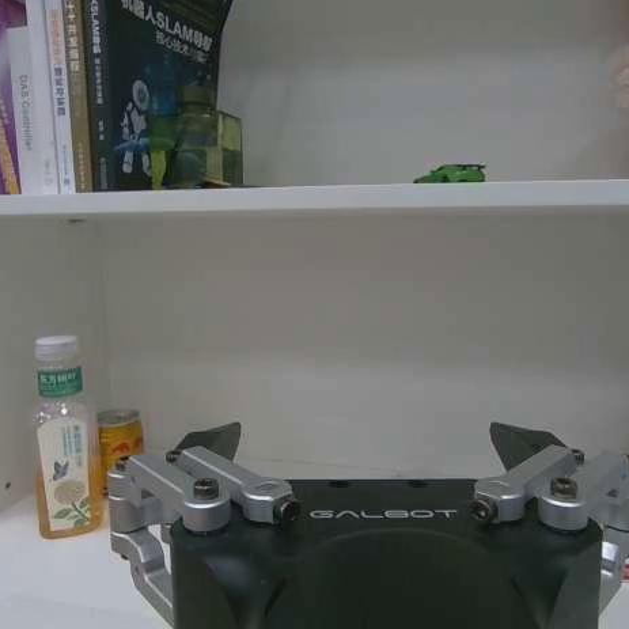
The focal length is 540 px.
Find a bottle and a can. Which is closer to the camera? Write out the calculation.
Bottle: pixel (65, 439), depth: about 53.0 cm
Can: pixel (121, 443), depth: about 61.6 cm
Comparison: 53.0 < 61.6
Closer: bottle
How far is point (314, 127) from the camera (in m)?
0.659
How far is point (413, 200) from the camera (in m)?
0.411
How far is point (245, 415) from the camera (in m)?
0.733
